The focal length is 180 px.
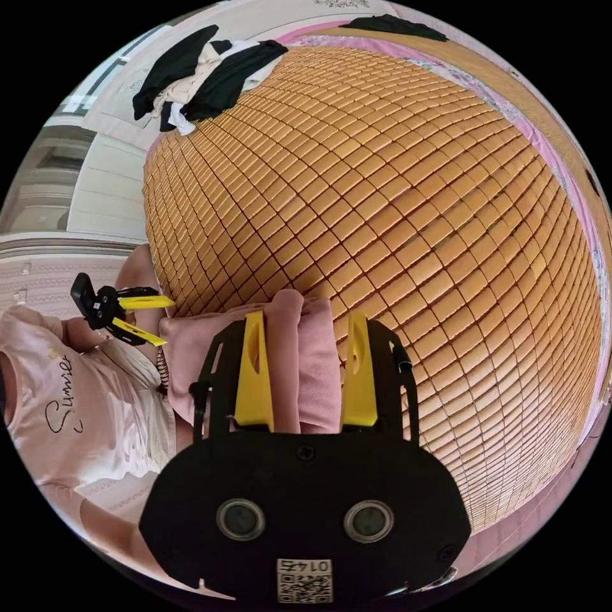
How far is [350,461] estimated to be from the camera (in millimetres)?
41

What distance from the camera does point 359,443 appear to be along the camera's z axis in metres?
0.045
